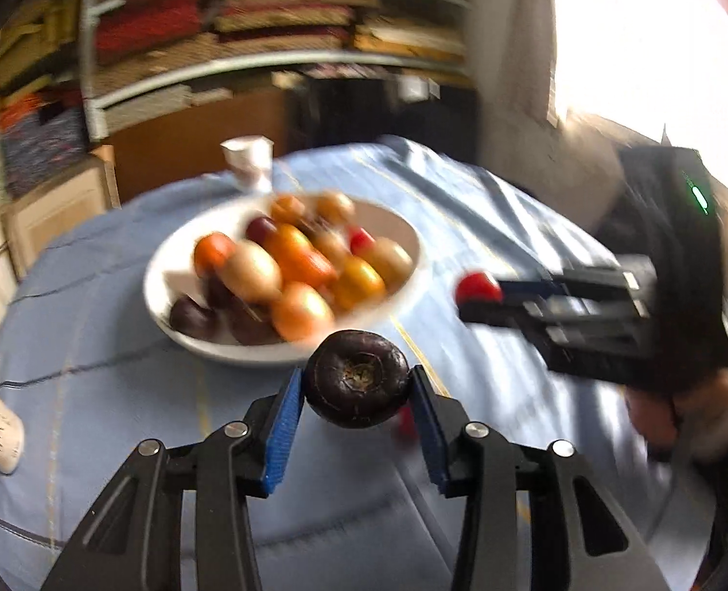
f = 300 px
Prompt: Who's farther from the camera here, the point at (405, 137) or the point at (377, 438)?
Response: point at (405, 137)

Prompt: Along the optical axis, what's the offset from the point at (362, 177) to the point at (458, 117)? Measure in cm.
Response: 82.8

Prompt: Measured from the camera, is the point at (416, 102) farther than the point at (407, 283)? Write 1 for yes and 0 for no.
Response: 1

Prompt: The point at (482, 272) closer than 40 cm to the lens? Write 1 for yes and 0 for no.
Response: 1

